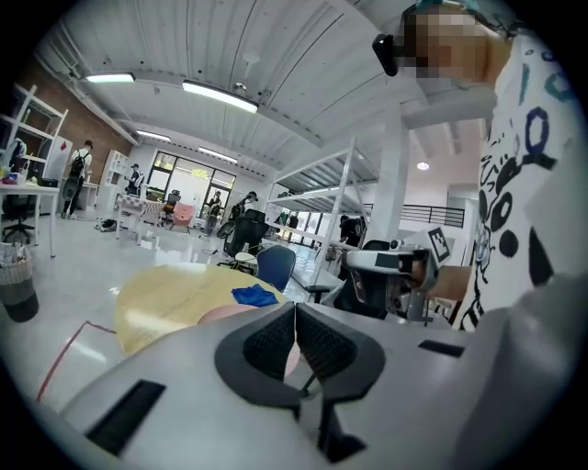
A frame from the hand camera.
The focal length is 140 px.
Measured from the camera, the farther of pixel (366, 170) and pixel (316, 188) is pixel (316, 188).
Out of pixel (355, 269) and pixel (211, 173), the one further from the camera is pixel (211, 173).
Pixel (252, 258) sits 169cm from the camera.
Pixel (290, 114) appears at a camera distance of 201cm.
